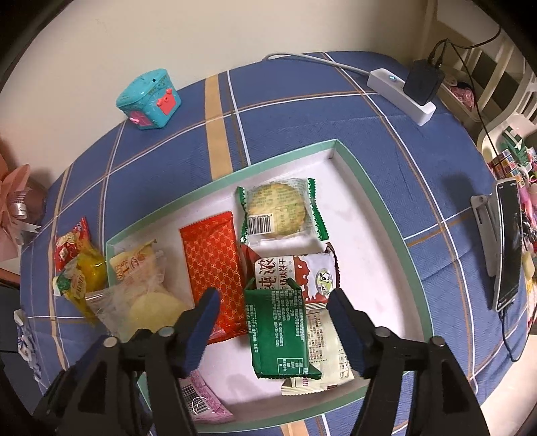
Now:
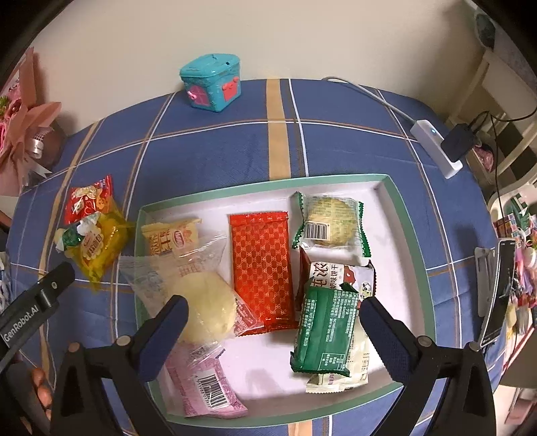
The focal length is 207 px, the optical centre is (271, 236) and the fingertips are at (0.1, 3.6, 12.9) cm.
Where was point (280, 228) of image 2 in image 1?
[225, 230]
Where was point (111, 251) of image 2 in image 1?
[94, 287]
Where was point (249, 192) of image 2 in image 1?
[193, 200]
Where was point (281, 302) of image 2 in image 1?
[237, 307]
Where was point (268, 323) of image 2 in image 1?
[230, 330]
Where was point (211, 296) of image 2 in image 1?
[157, 315]
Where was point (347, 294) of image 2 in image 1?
[287, 294]
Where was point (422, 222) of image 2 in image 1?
[398, 182]
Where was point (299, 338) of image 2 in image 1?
[251, 345]
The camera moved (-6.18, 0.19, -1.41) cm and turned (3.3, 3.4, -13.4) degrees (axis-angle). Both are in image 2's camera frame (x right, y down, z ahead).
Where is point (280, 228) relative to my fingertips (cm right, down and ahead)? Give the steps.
Same point in image 1: (225, 230)
Lens distortion: small
With the camera's turn undone = (225, 230) rotated by (-3.3, -3.4, 13.4) degrees = (213, 230)
Parallax in x = 213 - 280 = -67 px
Pixels from centre = 213 - 271 = -58 px
Depth = (focal length · move right - pixels from centre · move ahead) / parallax = (207 · (-6.18) - (-58) · (-1.41)) / (-67) = (-1279.26 - 81.78) / (-67) = -1361.04 / (-67) = 20.3 cm
Right of the camera = (x - centre x) · depth / focal length = (280 - 271) · 20.3 / 207 = 0.9 cm
Down from the camera = (y - centre y) · depth / focal length = (228 - 236) · 20.3 / 207 = -0.8 cm
Offset = (right, down, depth) - fingertips = (0.9, -0.8, 20.3) - (0.1, 3.6, 12.9) = (0.8, -4.4, 7.4) cm
Between the fingers? no
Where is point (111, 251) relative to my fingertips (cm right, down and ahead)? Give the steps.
Same point in image 1: (94, 287)
Lens distortion: too large to triangulate
Depth by eye ≈ 18.3 cm
Right of the camera ≈ -18.4 cm
Down from the camera ≈ 1.8 cm
Offset = (right, down, depth) - fingertips = (-18.4, 1.8, 18.3) - (0.1, 3.6, 12.9) = (-18.5, -1.8, 5.4) cm
Between the fingers? no
